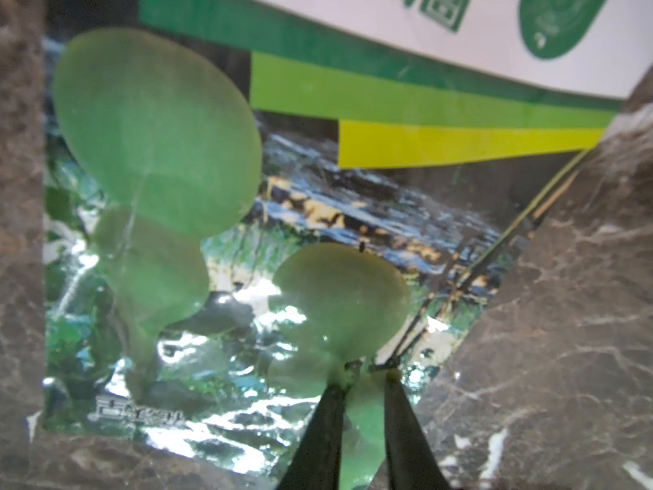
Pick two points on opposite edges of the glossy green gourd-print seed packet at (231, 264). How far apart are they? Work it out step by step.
True span ≈ 12.0 cm
Opposite edges: (45, 200), (458, 343)
Span in the image = √((458 − 45)² + (343 − 200)²) = 437 px
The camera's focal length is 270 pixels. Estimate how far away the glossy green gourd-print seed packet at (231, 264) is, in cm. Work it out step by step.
Distance from the camera = focal length × true span ÷ span in the image = 270 × 12.0 ÷ 437 = 7.4 cm
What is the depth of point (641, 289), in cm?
8.3
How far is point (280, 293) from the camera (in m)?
0.083
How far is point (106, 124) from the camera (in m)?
0.062
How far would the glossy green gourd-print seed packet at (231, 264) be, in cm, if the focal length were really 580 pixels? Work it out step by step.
Distance from the camera = focal length × true span ÷ span in the image = 580 × 12.0 ÷ 437 = 15.9 cm
